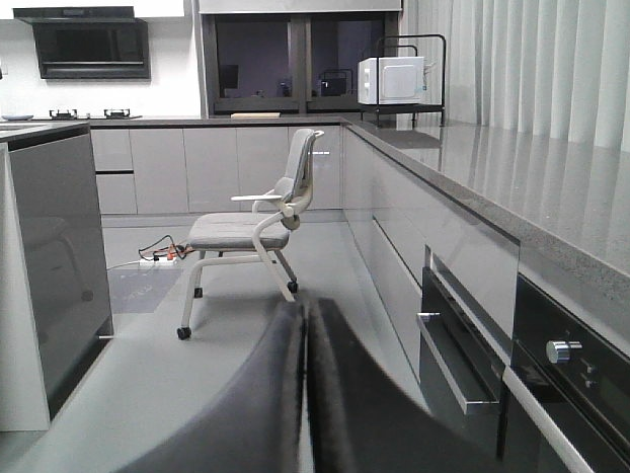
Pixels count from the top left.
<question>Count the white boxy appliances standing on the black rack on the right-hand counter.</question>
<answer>Just one</answer>
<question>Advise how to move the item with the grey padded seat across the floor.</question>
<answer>Roll it slowly on its wheels and steer clear of the cable on the floor.</answer>
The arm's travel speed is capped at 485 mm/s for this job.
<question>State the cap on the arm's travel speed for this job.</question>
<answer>485 mm/s</answer>
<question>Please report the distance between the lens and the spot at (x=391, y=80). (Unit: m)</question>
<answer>2.59 m</answer>
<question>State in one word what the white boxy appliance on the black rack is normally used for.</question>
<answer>Heating</answer>
